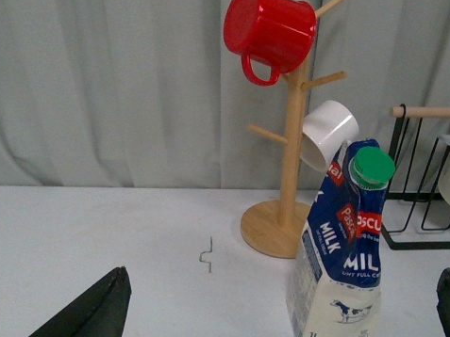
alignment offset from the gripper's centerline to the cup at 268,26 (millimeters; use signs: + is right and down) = (16, -29)
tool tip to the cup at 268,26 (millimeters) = 302
